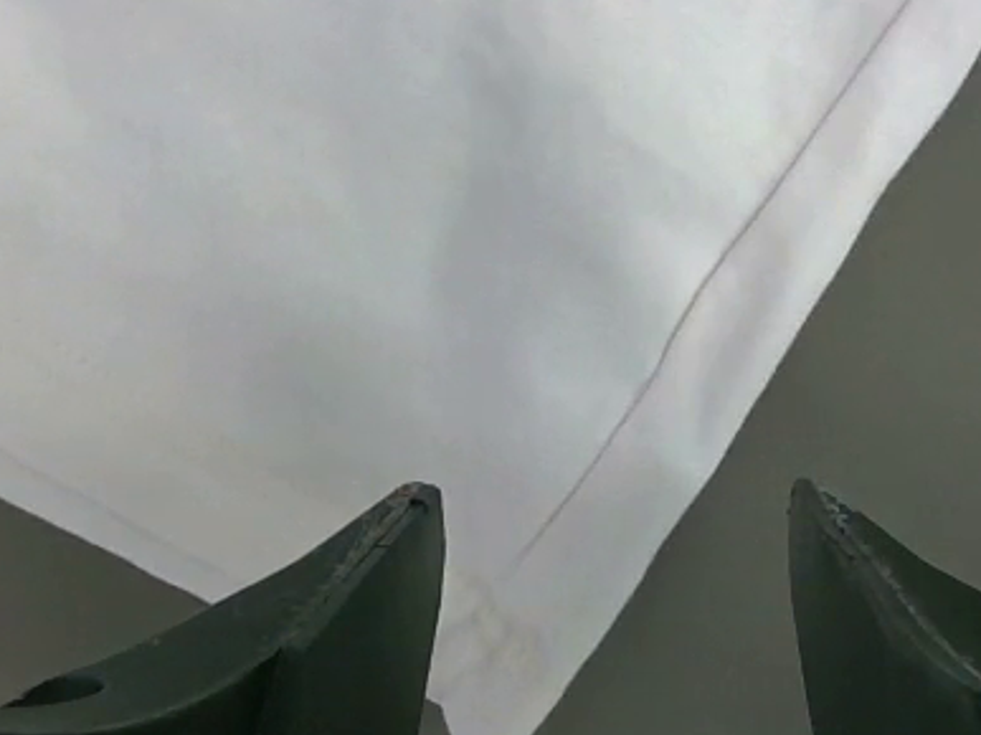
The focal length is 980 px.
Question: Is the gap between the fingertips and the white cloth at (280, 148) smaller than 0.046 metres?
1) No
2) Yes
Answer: 1) No

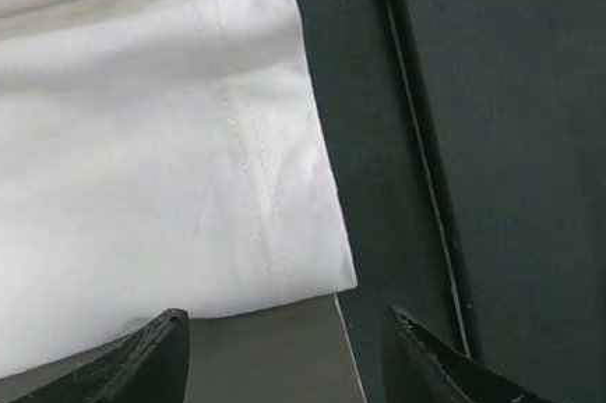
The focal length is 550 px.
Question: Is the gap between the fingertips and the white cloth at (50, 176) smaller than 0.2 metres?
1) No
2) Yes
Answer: 2) Yes

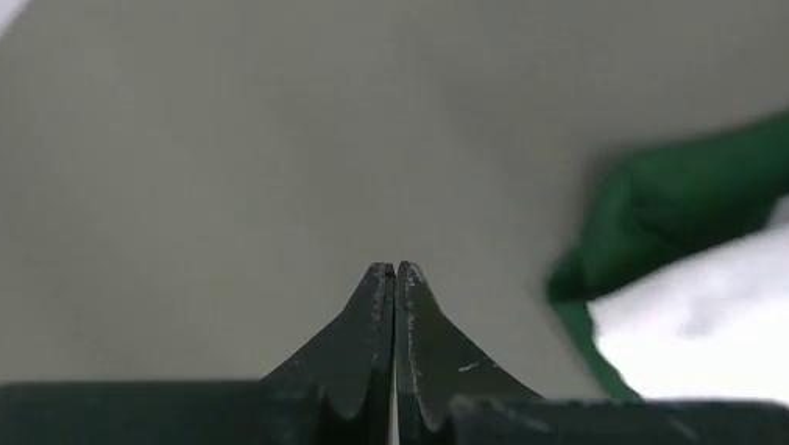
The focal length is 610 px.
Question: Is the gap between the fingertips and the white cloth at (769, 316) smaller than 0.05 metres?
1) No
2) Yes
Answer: 1) No

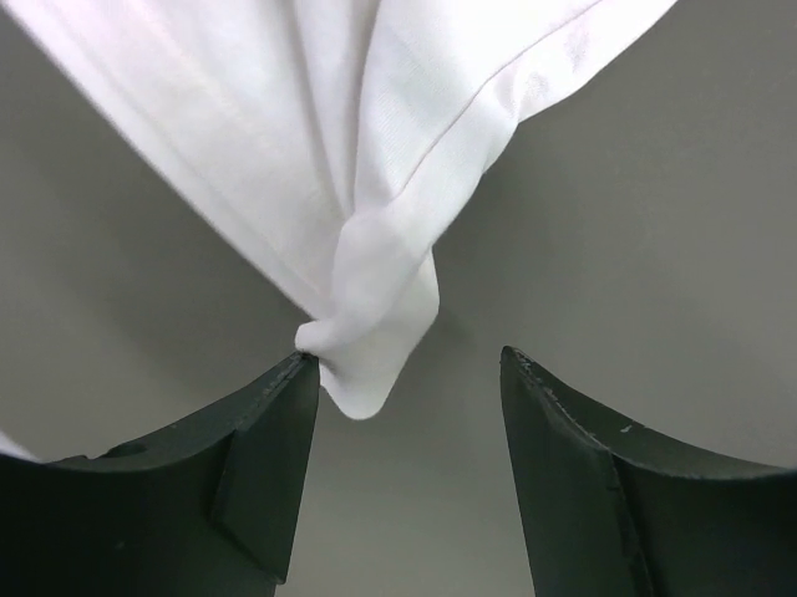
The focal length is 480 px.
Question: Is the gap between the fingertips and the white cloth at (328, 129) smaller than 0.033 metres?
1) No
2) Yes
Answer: 1) No

